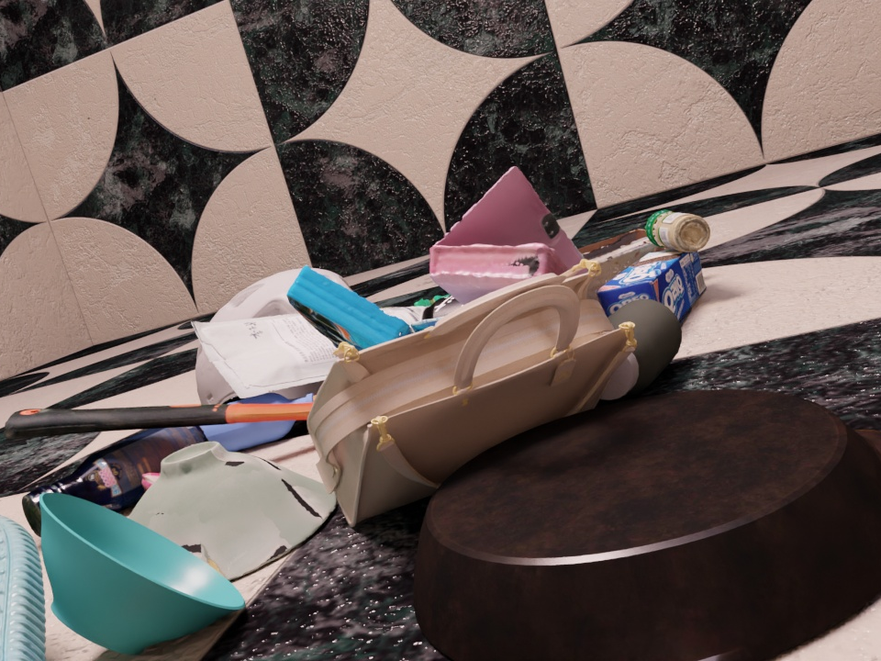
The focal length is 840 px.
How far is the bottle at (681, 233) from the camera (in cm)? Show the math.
Opposite edges: (644, 227), (710, 236)
True size: about 7.0 cm
Apparent size = sqrt((710 - 644)^2 + (236 - 227)^2) = 67 px
Depth = focal length * true size / apparent size = 840 * 7.0 / 67 = 87.8 cm
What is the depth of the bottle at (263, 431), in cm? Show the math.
Opposite edges: (200, 427), (312, 399)
True size: about 11.4 cm
Apparent size = sqrt((312 - 200)^2 + (427 - 399)^2) = 115 px
Depth = focal length * true size / apparent size = 840 * 11.4 / 115 = 83.3 cm
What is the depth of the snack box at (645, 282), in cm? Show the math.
Opposite edges: (598, 289), (705, 288)
True size: about 11.0 cm
Apparent size = sqrt((705 - 598)^2 + (289 - 288)^2) = 107 px
Depth = focal length * true size / apparent size = 840 * 11.0 / 107 = 86.4 cm
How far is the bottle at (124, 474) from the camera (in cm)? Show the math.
Opposite edges: (27, 519), (206, 437)
True size: about 17.3 cm
Apparent size = sqrt((206 - 27)^2 + (519 - 437)^2) = 197 px
Depth = focal length * true size / apparent size = 840 * 17.3 / 197 = 73.8 cm
